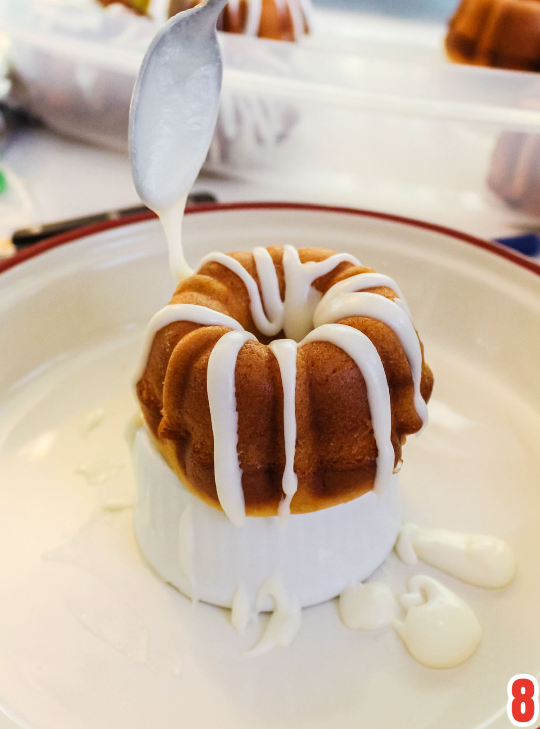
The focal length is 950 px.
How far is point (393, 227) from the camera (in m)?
0.424
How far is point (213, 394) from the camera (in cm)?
27.4
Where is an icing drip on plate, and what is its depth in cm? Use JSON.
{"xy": [460, 555], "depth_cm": 31.4}
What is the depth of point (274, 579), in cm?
29.8
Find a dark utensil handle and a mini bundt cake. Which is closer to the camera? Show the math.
Dark utensil handle: pixel (89, 220), depth ~ 43.5 cm
Mini bundt cake: pixel (281, 385), depth ~ 27.6 cm
Depths: 27.6 < 43.5
Closer to the camera: mini bundt cake
